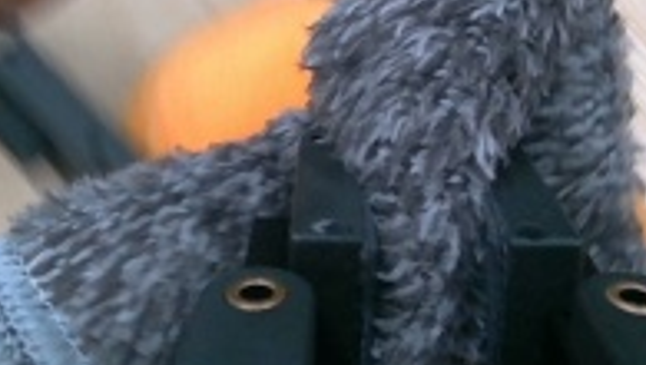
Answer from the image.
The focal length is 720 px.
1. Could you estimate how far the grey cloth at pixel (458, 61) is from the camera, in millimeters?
The depth is 81 mm.
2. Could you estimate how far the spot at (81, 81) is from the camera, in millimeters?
The depth is 293 mm.
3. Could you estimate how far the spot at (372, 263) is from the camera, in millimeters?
The depth is 78 mm.
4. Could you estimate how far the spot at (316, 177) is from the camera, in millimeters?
The depth is 83 mm.
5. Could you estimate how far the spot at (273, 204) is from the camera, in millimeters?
The depth is 92 mm.
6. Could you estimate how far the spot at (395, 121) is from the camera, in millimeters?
The depth is 82 mm.
